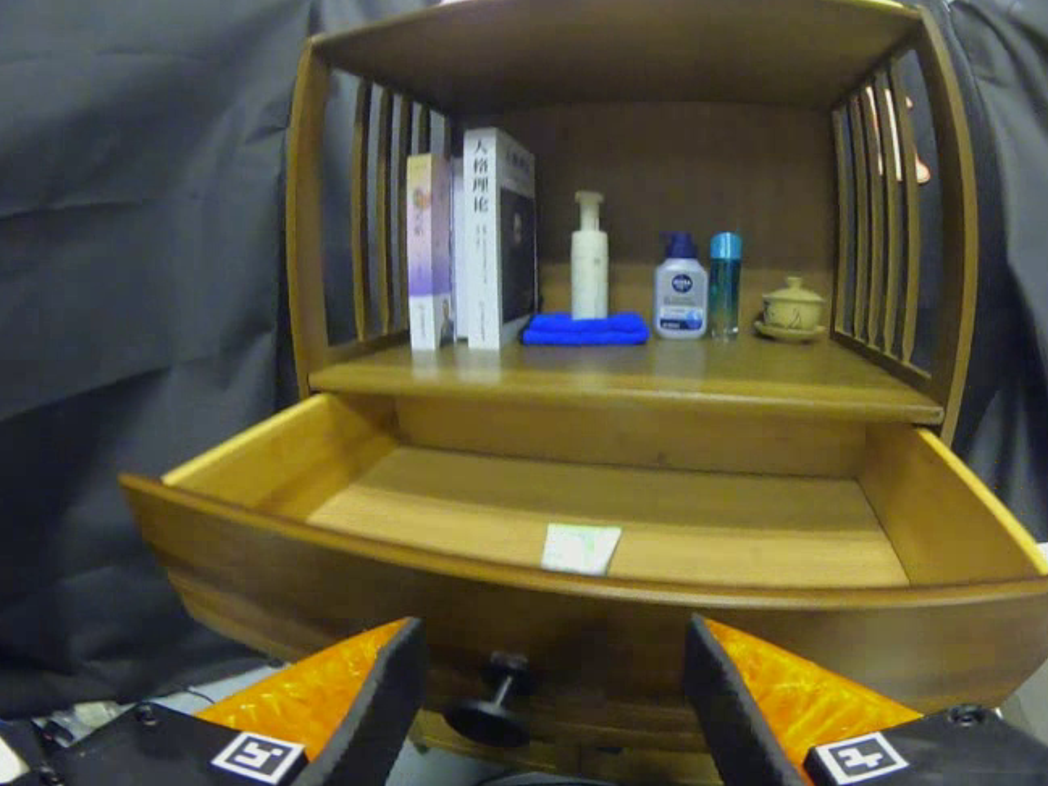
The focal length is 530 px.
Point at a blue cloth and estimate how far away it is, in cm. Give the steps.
Pixel: (551, 328)
Endpoints: (524, 328), (646, 328)
Size in the image = 646 - 524 = 122 px
Real size ~ 13.3 cm
Depth = focal length * real size / size in the image = 530 * 13.3 / 122 = 57.8 cm
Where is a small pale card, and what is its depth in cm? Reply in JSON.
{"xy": [580, 546], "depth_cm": 38.2}
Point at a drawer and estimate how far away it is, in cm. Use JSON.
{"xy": [365, 514], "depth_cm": 42.6}
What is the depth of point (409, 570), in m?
0.181
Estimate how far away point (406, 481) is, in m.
0.483
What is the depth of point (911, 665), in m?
0.150
